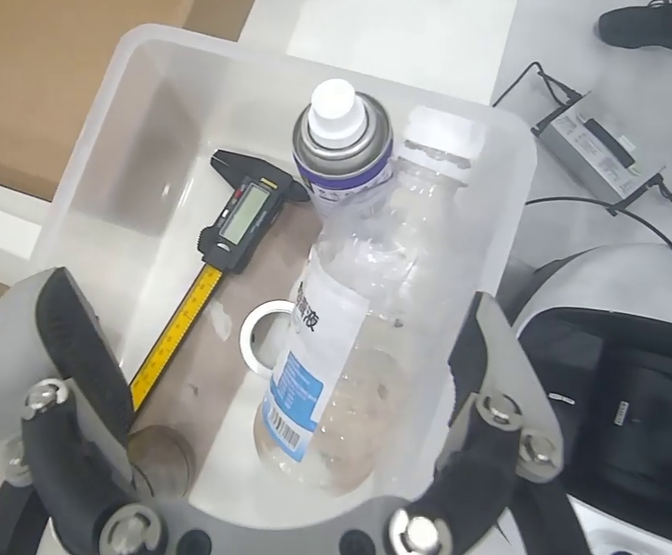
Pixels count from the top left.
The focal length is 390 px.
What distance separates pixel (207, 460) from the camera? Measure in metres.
Roughly 0.240 metres from the viewpoint.
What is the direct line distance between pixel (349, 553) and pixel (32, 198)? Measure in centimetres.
Best guess: 32.3 centimetres.
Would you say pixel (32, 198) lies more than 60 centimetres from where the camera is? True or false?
false
